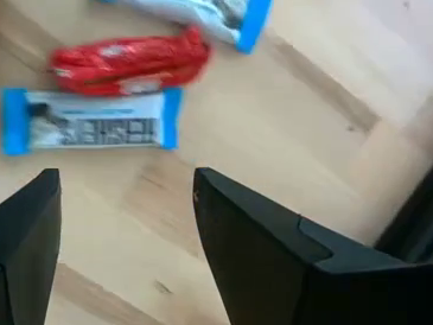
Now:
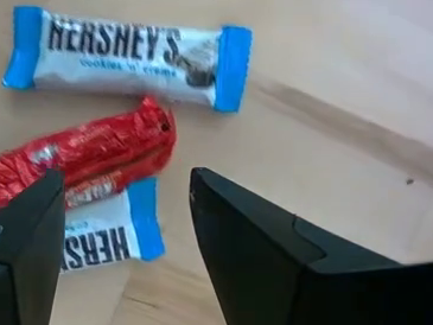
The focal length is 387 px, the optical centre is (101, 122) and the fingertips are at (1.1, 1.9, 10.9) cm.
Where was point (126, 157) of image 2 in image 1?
[172, 65]
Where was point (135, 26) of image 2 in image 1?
out of view
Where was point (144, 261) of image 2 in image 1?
[162, 149]
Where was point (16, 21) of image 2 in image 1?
out of view
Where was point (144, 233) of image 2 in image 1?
[167, 129]
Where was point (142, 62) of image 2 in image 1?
out of view
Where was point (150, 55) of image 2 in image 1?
out of view
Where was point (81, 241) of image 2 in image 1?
[125, 123]
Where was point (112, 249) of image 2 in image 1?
[144, 133]
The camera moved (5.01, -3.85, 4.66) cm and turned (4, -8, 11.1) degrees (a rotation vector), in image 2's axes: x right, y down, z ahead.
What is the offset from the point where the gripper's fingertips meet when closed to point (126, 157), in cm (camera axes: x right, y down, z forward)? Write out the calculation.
In image 1: (172, 65)
Lens distortion: small
Without the rotation = (172, 65) rotated by (-4, 8, -11.1) degrees = (218, 73)
Disparity in x = 218 − 126 = 92 px
Pixels from centre = 218 − 101 = 117 px
Depth = (focal length × move right − pixels from centre × move ahead) / disparity = (387 × 5.01 − 117 × 4.66) / 92 = (1938.87 − 545.22) / 92 = 1393.65 / 92 = 15.1 cm
Right of the camera = (x − centre x) × depth / focal length = (126 − 101) × 15.1 / 387 = 1.0 cm
Down from the camera = (y − centre y) × depth / focal length = (157 − 122) × 15.1 / 387 = 1.4 cm
Offset = (right, down, depth) − fingertips = (1.0, 1.4, 15.1) − (1.1, 1.9, 10.9) = (-0.1, -0.5, 4.2) cm
Between the fingers? no
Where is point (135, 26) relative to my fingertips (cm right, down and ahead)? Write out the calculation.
In image 1: out of view, so can't triangulate
Depth by eye ≈ 15.6 cm
Right of the camera = (x − centre x) × depth / focal length = (135 − 101) × 15.6 / 387 = 1.4 cm
Down from the camera = (y − centre y) × depth / focal length = (26 − 122) × 15.6 / 387 = -3.9 cm
Offset = (right, down, depth) − fingertips = (1.4, -3.9, 15.6) − (1.1, 1.9, 10.9) = (0.3, -5.8, 4.7) cm
Between the fingers? no
